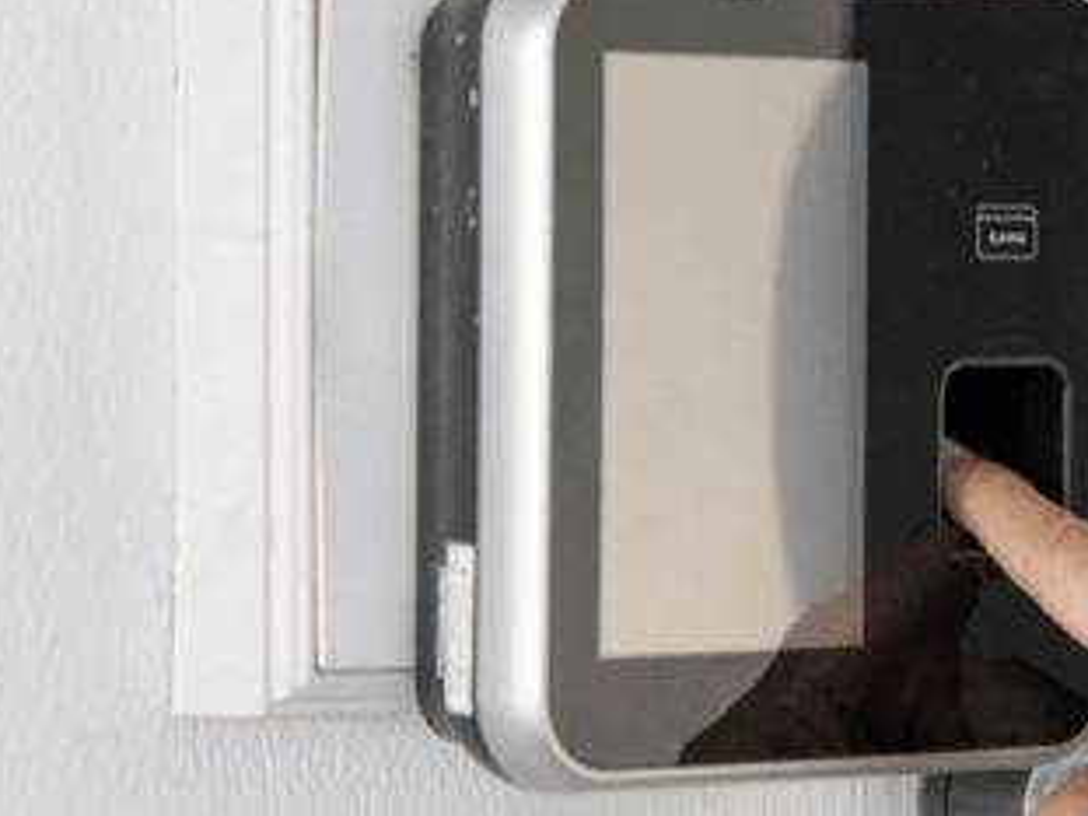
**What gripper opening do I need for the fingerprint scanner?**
23 mm

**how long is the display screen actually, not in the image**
99 mm

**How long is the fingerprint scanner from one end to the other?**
36 mm

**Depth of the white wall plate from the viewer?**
368 mm

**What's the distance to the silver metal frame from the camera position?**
342 mm

